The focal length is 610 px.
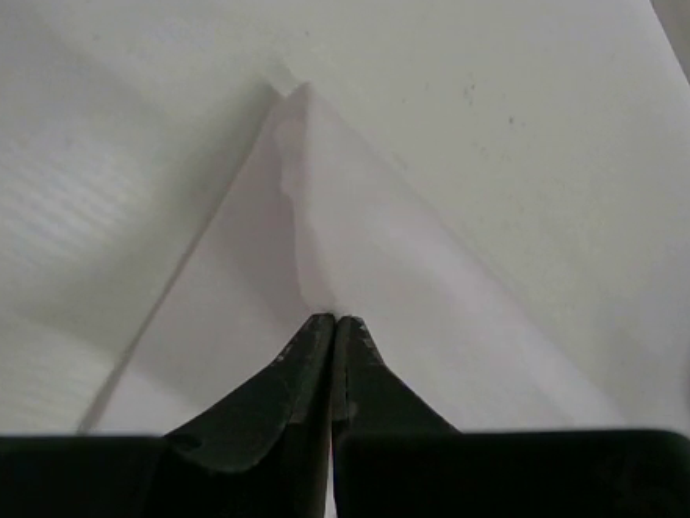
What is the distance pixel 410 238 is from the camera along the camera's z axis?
29.5 cm

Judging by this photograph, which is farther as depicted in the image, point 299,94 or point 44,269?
point 299,94

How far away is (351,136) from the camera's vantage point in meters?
0.27

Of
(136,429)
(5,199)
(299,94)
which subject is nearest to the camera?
(5,199)

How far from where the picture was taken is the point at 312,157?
252mm

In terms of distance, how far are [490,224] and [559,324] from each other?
10.4 centimetres

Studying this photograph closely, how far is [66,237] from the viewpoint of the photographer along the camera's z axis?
0.633 feet

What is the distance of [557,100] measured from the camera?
1.281 ft

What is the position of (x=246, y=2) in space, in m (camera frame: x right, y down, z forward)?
(-0.038, -0.098, 0.233)

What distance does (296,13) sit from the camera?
249 mm

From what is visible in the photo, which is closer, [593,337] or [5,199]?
[5,199]

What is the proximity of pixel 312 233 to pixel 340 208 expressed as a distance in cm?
1.8

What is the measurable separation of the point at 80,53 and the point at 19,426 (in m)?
0.12

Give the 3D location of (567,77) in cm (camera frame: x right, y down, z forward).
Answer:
(14.6, -11.9, 39.7)

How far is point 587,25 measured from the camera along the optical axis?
413 millimetres

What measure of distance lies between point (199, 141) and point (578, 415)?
12.96 inches

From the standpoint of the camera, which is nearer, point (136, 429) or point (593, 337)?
point (136, 429)

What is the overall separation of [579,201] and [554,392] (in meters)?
0.13

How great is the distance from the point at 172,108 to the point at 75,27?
0.04 m

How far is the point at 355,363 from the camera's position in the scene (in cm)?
10.7

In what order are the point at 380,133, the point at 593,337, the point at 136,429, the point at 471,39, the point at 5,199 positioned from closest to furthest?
the point at 5,199 < the point at 136,429 < the point at 380,133 < the point at 471,39 < the point at 593,337

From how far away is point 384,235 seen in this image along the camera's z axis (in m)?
0.28

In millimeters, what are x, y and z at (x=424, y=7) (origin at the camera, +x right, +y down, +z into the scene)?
(40, -125, 301)
